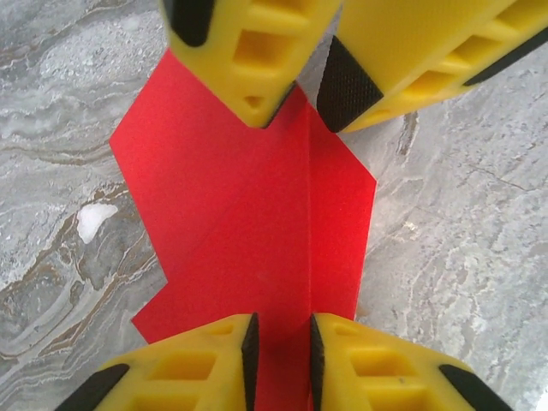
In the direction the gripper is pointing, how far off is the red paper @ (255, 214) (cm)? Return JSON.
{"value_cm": 3.5}
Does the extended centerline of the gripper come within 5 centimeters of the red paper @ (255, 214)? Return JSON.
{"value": true}
